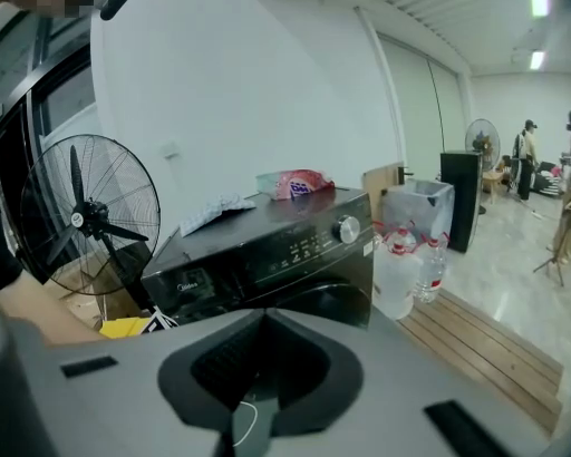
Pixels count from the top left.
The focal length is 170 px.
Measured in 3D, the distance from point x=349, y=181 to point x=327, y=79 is 83.7 centimeters.
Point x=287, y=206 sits 48.6 centimeters from the camera.
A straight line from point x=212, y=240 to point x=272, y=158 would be 85.7 centimeters long.
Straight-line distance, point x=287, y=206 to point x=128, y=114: 113.0 centimeters.
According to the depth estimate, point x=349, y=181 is 136.4 centimeters from the camera.
